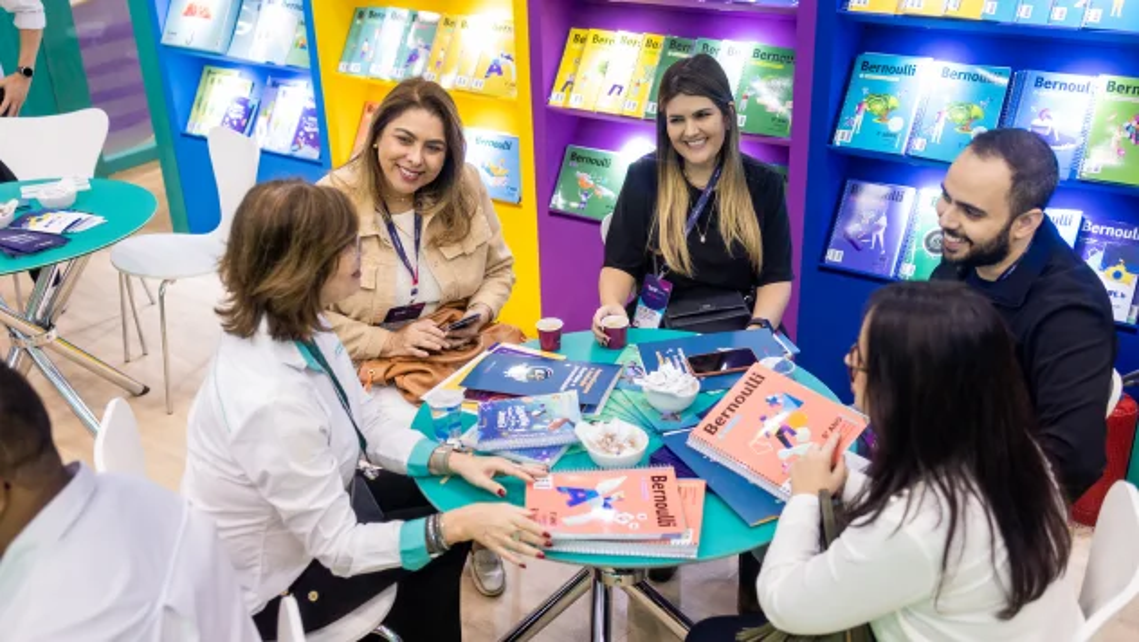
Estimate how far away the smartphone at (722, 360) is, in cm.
256.1
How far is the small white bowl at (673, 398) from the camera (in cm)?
236.1
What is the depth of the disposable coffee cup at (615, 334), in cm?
271.3
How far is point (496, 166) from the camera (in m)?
4.502
